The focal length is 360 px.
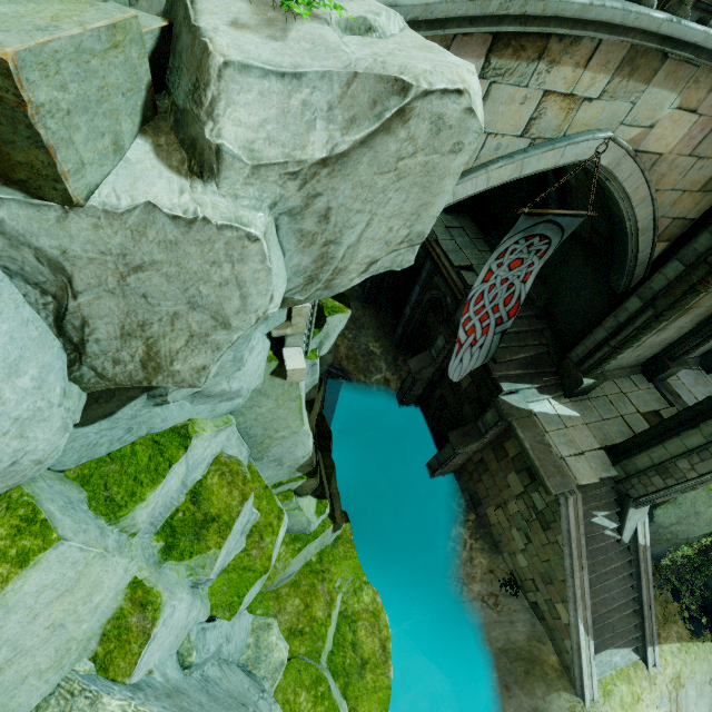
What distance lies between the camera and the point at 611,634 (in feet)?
34.0

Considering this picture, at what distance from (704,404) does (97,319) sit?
1180cm

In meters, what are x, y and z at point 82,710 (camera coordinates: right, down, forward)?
(-2.76, 3.57, 3.59)

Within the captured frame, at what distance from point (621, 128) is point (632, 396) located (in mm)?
9857

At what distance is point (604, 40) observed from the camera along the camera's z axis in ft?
15.4

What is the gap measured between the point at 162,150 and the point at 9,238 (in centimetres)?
106

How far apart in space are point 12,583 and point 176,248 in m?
3.25

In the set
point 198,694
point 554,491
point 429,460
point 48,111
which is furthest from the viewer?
point 429,460

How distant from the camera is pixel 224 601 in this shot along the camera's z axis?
5758 millimetres

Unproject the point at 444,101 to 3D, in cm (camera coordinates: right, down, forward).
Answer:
(58, -166, 232)

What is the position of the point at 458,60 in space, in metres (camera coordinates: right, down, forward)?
(0.76, -2.18, 2.63)

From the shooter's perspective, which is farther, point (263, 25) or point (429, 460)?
point (429, 460)

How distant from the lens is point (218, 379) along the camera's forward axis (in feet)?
16.2

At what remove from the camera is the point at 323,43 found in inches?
94.0

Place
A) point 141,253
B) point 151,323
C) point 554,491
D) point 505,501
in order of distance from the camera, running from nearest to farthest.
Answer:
point 141,253
point 151,323
point 554,491
point 505,501

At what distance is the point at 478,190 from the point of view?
5926mm

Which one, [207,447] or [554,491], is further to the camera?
[554,491]

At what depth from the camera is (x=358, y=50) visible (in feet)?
8.41

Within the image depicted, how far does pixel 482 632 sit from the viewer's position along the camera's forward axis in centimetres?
1170

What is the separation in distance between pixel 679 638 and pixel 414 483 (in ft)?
30.8

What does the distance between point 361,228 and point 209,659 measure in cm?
691

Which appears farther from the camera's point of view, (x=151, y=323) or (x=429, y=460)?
(x=429, y=460)

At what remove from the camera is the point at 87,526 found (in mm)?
3773
